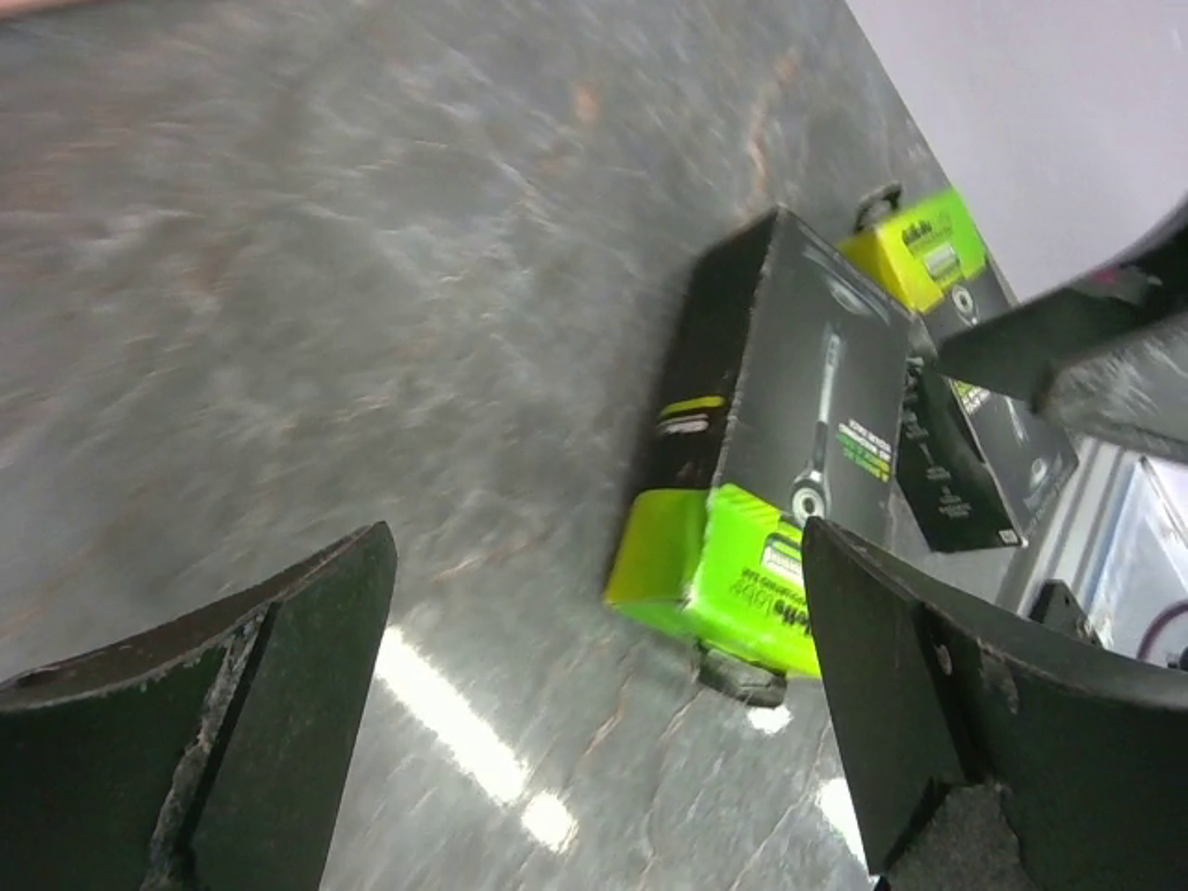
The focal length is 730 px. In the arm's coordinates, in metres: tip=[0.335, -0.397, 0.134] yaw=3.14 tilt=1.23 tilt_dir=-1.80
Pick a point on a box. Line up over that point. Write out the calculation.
Box: at (782, 388)
Spot straight below the gripper: (410, 589)
Offset right in the image ≈ 0.129 m
Offset up in the image ≈ 0.081 m
Image right, in the arm's axes = (cos(yaw), sin(yaw)) = (cos(3.14), sin(3.14)) = (-1.000, 0.002)
Image up, in the arm's axes = (-sin(yaw), cos(yaw)) = (-0.002, -1.000)
Move = offset right * image right + offset up * image up = 0.129 * (-1.000, 0.002) + 0.081 * (-0.002, -1.000) = (-0.129, -0.081) m
Target = tip + move = (0.335, -0.397) + (-0.129, -0.081) = (0.206, -0.478) m
Length of the move = sqrt((-0.129)^2 + (-0.081)^2) = 0.152 m
Lined up before moving (within 0.02 m)? 0.152 >= 0.02, so no
